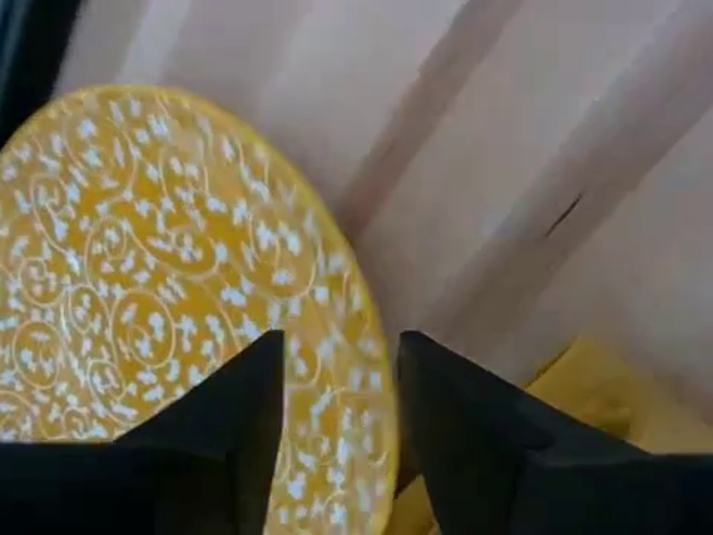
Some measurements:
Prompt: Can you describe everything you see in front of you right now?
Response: A yellow plate with a white floral and swirl pattern lies on a light wooden surface with darker stripes. Two dark gripper fingers reach in from the bottom of the view, close to the plate's edge. Something plain yellow is partly visible at the lower right, and there is a dark object in the top left corner.

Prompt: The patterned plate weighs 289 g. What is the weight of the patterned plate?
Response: 289 g

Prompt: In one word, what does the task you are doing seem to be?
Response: Grasping

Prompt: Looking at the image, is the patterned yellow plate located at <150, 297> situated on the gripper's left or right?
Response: left

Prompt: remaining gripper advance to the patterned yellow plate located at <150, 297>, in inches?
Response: 3.2 in

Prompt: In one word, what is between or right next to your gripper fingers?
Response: Plate

